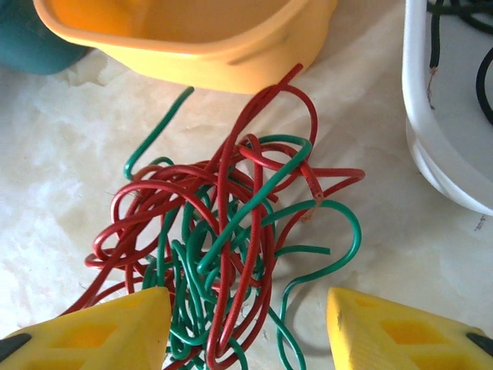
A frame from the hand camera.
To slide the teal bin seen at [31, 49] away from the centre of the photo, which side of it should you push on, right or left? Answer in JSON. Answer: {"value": "right"}
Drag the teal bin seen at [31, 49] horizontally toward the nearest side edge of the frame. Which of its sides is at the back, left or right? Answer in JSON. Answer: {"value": "right"}
